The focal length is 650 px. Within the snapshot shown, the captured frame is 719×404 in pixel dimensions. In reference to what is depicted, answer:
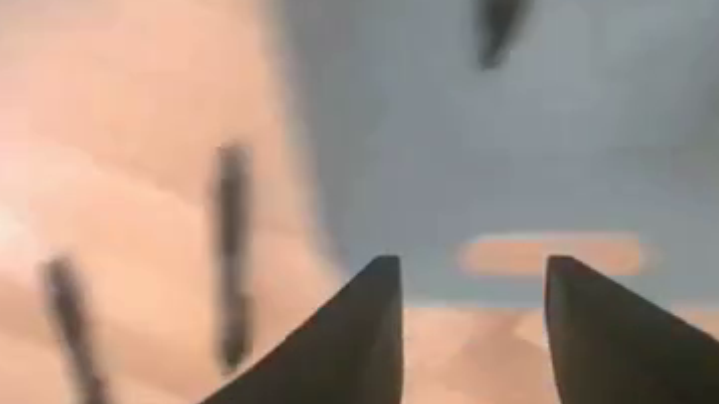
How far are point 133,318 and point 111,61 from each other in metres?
0.145

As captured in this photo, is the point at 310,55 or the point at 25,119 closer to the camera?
the point at 310,55

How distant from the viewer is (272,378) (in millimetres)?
67

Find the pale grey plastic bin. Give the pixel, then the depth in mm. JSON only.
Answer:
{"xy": [655, 67], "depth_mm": 223}

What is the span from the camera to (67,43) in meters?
0.258

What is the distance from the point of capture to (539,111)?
0.241m

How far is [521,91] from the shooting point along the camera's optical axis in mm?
237

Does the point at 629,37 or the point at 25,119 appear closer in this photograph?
the point at 629,37

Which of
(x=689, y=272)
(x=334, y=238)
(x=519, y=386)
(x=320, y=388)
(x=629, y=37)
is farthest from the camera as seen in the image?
(x=519, y=386)

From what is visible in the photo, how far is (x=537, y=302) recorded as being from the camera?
29.7 cm

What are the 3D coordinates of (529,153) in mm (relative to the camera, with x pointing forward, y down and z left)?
(252, -19, -67)

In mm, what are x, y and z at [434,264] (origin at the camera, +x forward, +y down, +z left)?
(293, 28, -34)

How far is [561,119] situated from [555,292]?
0.514 feet

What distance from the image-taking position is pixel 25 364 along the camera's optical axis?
0.384 metres

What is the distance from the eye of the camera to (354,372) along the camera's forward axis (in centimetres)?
7.1

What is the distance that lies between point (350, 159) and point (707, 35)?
0.140m

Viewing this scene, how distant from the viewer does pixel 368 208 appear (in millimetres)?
281

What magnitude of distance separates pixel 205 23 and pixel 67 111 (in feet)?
0.253
